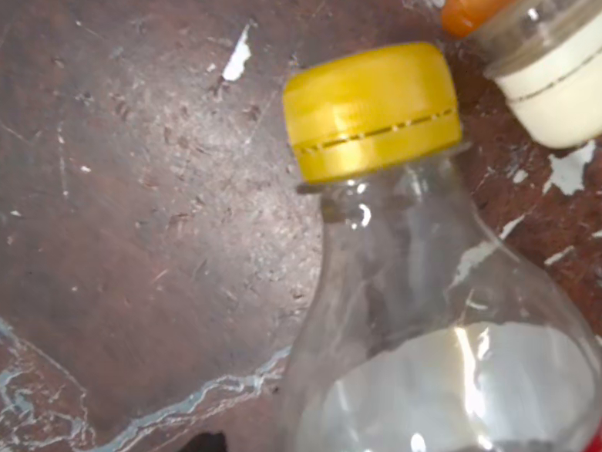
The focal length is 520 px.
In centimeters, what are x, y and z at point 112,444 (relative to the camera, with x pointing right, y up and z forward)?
(-4.7, -5.5, 17.1)

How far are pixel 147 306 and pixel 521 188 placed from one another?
10.1cm

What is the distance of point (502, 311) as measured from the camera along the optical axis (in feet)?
0.261

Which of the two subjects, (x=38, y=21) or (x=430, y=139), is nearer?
(x=430, y=139)

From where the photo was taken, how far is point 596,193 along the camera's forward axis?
0.109 metres

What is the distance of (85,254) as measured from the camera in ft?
0.521

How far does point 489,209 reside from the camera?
0.119 meters

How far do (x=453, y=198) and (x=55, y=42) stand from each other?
111mm

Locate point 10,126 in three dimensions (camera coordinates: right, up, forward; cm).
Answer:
(-7.0, 2.5, 15.7)

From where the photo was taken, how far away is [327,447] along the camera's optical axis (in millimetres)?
84

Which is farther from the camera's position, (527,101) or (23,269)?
(23,269)

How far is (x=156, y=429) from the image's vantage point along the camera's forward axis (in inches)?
6.50

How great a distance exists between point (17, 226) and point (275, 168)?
0.072m

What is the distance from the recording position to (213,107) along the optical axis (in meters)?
0.136

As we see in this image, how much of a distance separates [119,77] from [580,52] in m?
0.111

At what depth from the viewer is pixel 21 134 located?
0.156 m

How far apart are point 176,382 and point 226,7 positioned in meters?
0.093

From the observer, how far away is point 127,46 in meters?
0.140

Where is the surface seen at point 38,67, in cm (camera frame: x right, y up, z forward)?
(-6.2, 3.8, 15.0)
